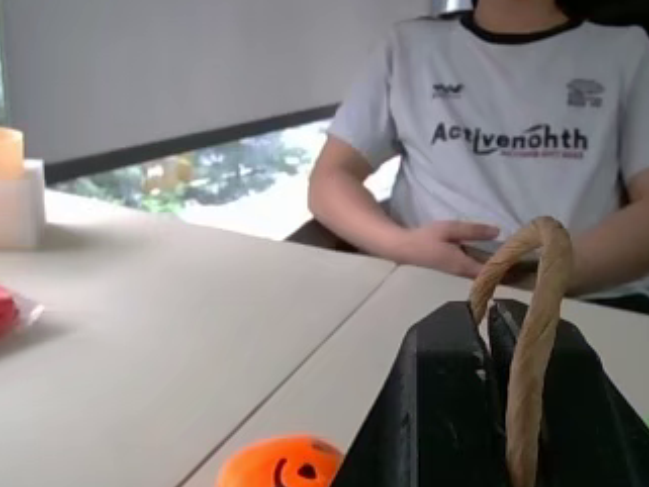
What's the length of the vector from the point at (x=510, y=376) to the white printed tee seen at (x=512, y=146) (m)? Roughly is fine. Around 1.00 m.
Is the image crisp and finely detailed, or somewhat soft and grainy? Somewhat soft and grainy.
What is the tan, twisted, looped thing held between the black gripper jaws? It is a piece of rope or thick cord.
How far does the white printed tee seen at (x=512, y=146) lie from the point of view of this shot (m)? Roughly is fine. Around 1.03 m.
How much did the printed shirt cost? Can't tell from the photo.
